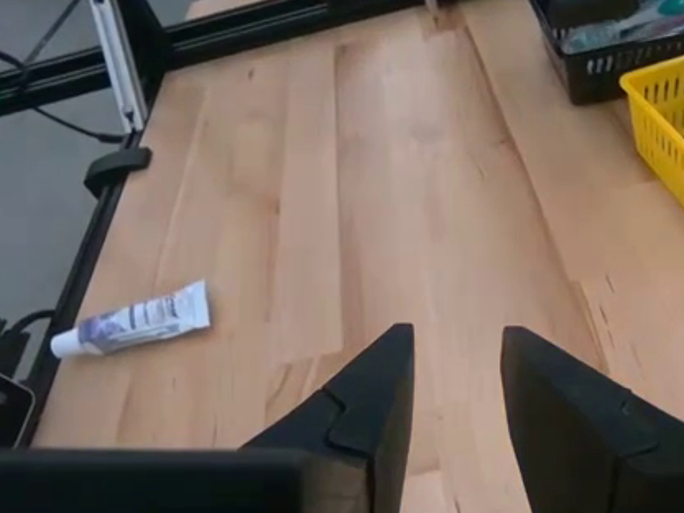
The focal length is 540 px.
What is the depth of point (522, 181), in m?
0.374
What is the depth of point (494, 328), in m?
0.304
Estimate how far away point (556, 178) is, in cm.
37.0
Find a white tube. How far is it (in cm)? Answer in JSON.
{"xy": [166, 316], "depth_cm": 34.0}
